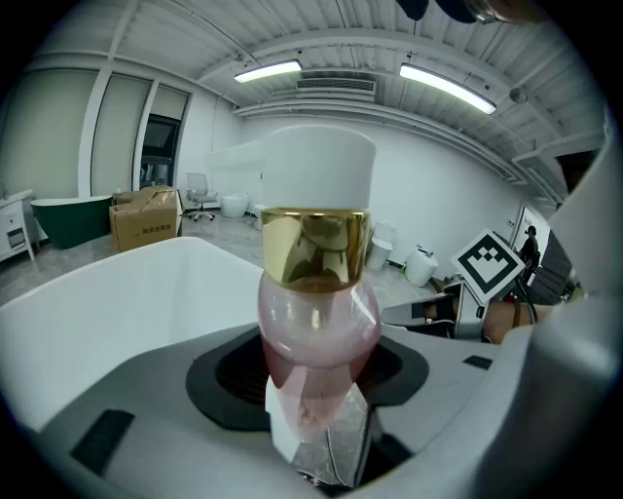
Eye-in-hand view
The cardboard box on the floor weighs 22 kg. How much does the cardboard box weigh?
22 kg
Please report the distance between the lens and the point at (201, 266). Say it as you would aloud.
Fifty-four centimetres.
The point at (237, 261): more than 20 centimetres from the lens or not?
Yep.
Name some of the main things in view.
Pump bottle, bathtubs, cardboard box, office chair, toilet, ceiling lights
Along the camera's optical axis, how much farther is the point at (243, 229) than the bottle at (318, 323)? Say it as you would aloud.
Two hundred forty-six centimetres.
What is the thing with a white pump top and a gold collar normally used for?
It is used to dispense a liquid, such as soap or lotion, by pressing the top.
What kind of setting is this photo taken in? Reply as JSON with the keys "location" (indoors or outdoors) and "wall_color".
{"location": "indoors", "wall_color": "white"}
